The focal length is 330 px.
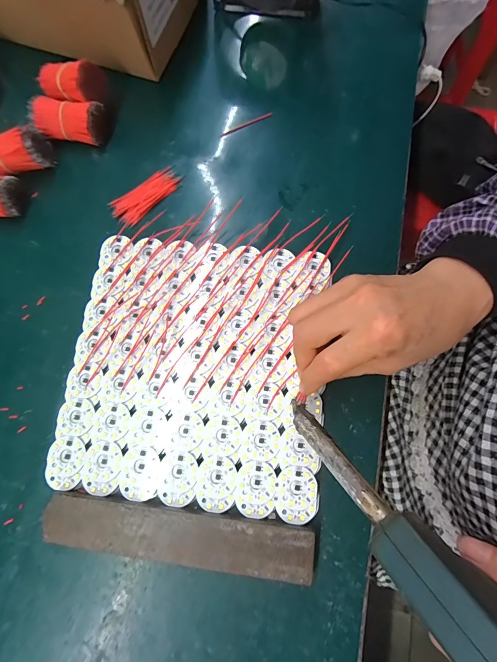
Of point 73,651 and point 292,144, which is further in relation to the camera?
point 292,144

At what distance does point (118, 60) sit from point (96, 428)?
0.389 metres

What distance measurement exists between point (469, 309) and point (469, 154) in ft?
1.457

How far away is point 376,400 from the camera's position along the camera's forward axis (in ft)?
0.896

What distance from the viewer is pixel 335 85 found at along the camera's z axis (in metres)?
0.361

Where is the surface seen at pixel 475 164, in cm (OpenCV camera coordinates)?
(35.8, -26.2, 51.4)

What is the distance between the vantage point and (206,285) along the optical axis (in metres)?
0.298

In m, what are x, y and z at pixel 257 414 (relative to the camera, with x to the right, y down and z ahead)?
(0.007, 0.068, 0.266)

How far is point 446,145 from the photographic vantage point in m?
0.518

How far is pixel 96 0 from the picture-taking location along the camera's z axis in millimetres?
293

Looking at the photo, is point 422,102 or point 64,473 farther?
point 422,102

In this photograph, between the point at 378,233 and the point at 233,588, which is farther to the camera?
the point at 378,233

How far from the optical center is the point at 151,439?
10.47 inches

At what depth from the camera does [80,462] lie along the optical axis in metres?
0.264

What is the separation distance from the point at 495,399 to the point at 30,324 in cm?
37.2

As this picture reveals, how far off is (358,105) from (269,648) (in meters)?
0.493

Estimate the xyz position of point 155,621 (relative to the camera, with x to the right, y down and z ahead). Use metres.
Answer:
(-0.068, 0.212, 0.238)

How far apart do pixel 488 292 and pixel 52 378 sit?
350mm

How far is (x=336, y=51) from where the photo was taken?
0.376 metres

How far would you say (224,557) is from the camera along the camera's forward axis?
0.235 m

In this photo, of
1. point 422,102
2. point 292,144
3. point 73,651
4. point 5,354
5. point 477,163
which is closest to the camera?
point 73,651

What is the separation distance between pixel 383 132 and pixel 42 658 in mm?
541

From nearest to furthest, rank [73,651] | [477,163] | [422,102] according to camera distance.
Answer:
[73,651] → [422,102] → [477,163]
